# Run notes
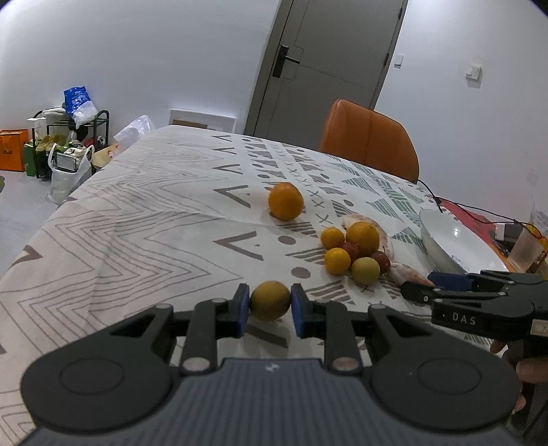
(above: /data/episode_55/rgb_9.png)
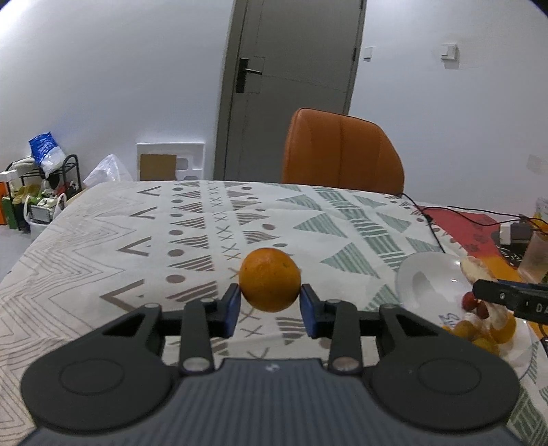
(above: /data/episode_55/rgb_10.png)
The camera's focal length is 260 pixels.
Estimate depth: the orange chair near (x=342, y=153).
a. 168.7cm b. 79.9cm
b.
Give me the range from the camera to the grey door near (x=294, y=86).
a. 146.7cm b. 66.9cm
a.
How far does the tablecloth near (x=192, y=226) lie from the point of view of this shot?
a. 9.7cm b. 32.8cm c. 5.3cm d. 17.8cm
b.
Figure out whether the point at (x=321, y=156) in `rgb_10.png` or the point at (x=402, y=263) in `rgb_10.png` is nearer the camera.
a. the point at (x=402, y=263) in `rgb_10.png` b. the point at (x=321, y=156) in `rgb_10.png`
a.
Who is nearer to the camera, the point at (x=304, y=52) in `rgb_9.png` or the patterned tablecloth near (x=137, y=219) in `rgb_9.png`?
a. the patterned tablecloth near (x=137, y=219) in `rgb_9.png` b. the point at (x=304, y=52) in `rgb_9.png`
a.
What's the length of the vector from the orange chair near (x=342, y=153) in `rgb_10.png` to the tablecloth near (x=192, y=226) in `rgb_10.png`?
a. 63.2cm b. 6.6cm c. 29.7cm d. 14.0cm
a.
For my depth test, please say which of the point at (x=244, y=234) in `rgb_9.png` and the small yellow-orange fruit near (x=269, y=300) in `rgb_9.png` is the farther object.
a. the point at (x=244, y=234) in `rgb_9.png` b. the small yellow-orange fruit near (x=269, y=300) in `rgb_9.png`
a.
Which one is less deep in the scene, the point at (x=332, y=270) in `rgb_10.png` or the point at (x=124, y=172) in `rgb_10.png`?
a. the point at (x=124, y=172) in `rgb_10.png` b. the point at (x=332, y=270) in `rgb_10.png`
b.
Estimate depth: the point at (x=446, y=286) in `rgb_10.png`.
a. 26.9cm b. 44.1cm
a.
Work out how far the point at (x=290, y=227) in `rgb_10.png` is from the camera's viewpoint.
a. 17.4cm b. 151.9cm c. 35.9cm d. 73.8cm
c.
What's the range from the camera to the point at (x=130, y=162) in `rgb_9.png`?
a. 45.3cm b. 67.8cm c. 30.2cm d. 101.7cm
c.
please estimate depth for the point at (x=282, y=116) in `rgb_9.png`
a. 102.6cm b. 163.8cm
b.
